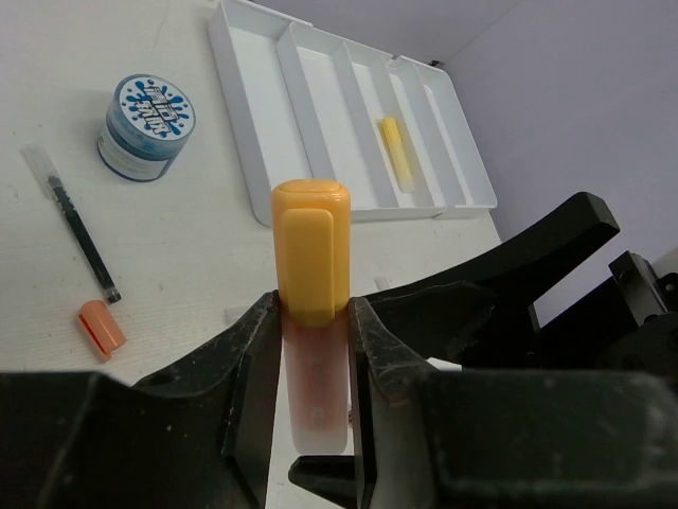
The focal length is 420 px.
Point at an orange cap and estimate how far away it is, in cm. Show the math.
Position in the image: (97, 322)
Endpoints: (86, 304), (115, 348)
Size in pixels = sqrt((115 - 86)**2 + (348 - 304)**2) = 53 px
Actual size ~ 3.9 cm
Distance = focal length * actual size / size in pixels = 420 * 3.9 / 53 = 30.9 cm
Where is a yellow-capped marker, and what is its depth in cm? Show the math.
Position in the image: (389, 126)
Endpoints: (386, 118), (409, 192)
Size in pixels = sqrt((409 - 386)**2 + (192 - 118)**2) = 77 px
Actual size ~ 11.6 cm
Distance = focal length * actual size / size in pixels = 420 * 11.6 / 77 = 63.3 cm
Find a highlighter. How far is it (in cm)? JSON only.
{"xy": [311, 209], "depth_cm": 11.6}
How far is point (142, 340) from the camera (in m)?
0.338
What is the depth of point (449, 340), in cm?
18.9
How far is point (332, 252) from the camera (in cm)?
12.1
